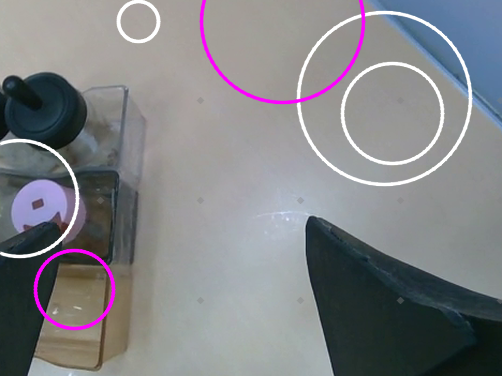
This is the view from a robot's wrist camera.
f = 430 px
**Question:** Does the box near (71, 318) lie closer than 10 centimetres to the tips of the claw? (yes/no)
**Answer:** No

